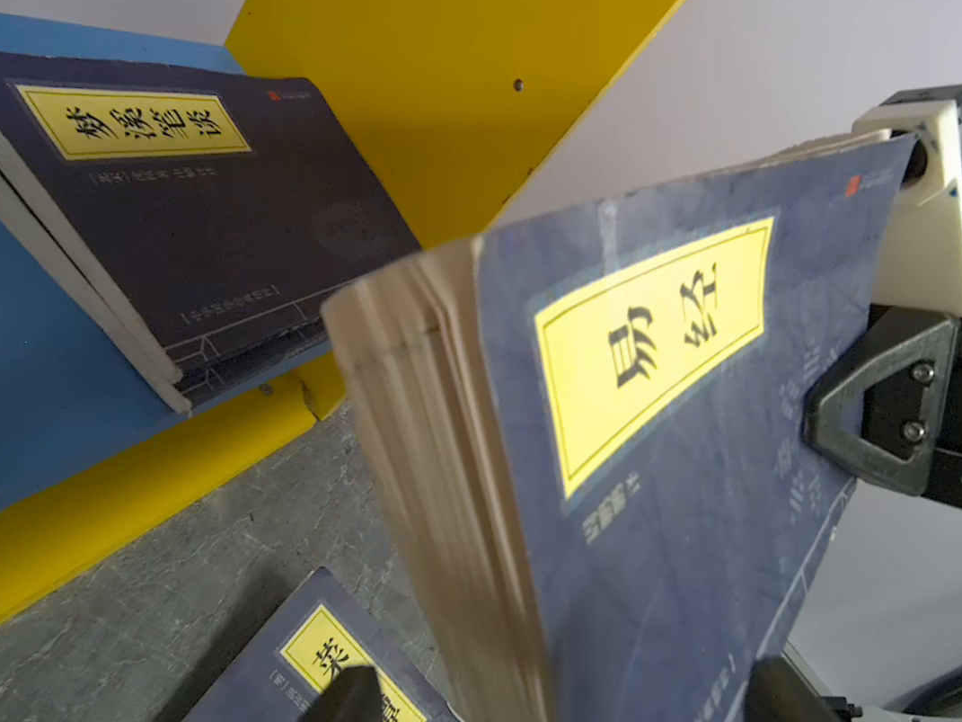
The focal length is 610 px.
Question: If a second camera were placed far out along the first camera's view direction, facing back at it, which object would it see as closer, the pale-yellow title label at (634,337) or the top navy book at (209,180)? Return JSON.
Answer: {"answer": "the top navy book"}

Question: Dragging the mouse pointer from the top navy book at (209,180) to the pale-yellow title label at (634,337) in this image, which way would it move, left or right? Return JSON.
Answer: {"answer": "right"}

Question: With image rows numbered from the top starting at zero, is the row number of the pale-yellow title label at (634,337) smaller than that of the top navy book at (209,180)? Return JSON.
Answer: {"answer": "no"}

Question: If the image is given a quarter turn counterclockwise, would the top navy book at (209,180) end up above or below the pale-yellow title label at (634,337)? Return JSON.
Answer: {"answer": "below"}

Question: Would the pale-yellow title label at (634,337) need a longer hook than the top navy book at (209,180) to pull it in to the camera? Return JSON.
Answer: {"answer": "no"}

